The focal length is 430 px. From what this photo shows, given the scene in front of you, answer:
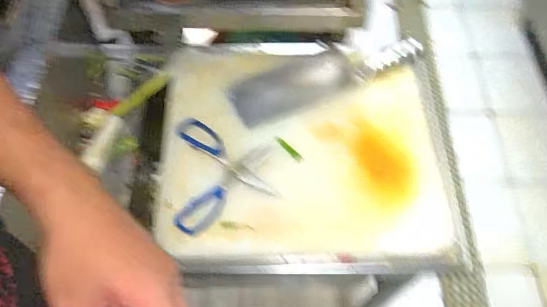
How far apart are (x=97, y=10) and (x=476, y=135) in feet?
4.530

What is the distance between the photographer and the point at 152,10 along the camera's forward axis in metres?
0.672

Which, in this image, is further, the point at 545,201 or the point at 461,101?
the point at 461,101

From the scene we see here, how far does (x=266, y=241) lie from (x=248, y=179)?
92 millimetres

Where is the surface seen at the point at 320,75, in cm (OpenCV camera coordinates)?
(7.5, -12.4, 68.9)

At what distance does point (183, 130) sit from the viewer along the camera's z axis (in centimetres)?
63.7

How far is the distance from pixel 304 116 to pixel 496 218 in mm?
1122

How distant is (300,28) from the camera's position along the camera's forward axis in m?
0.688

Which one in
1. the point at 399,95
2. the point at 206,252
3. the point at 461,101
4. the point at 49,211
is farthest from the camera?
the point at 461,101

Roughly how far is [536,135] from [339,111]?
3.861ft

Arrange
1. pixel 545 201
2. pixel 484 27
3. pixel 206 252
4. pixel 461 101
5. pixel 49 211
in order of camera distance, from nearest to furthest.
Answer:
pixel 49 211, pixel 206 252, pixel 545 201, pixel 461 101, pixel 484 27

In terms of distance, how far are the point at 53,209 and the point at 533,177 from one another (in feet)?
5.181

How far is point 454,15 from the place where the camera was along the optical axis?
1.870 m

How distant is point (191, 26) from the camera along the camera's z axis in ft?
2.274

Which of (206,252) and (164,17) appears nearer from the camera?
(206,252)

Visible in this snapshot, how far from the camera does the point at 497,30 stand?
1.792m

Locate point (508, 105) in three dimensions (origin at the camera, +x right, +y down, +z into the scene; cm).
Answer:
(86.0, -17.6, 158.0)

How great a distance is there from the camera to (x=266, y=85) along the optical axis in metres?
0.685

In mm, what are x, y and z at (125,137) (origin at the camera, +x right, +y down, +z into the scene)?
(-225, -25, 656)

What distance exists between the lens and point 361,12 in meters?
0.661

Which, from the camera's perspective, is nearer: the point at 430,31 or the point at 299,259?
the point at 299,259

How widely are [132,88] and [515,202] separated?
4.364 feet

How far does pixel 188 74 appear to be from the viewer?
70.7 cm
